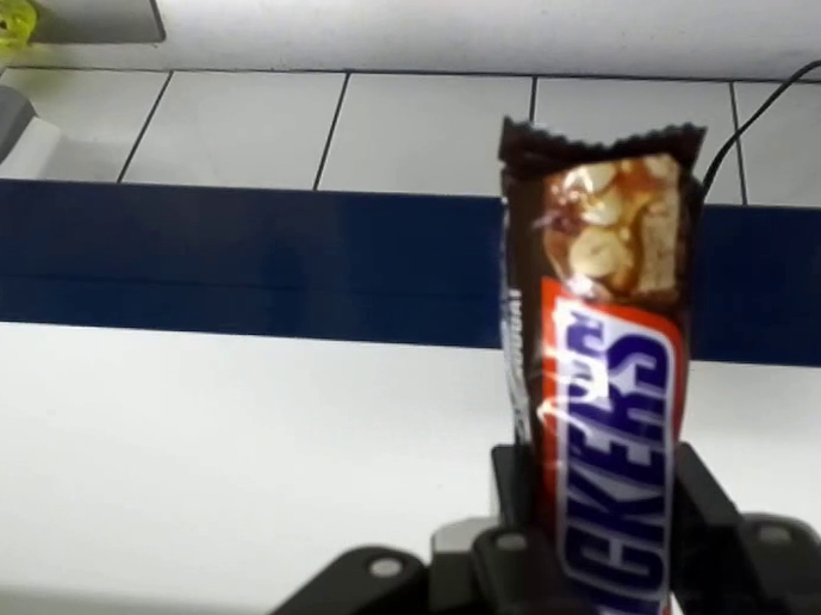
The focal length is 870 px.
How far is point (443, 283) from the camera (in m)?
0.29
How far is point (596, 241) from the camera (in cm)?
13.4
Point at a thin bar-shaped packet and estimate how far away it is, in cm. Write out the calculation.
Position in the image: (604, 200)
Opposite edges: (513, 403), (683, 406)
Size in pixels = √((683 - 513)² + (406 - 403)²) = 170 px
Physical size ≈ 2.8 cm
Distance = focal length · physical size / size in pixels = 870 · 2.8 / 170 = 14.3 cm
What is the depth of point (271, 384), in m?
0.31
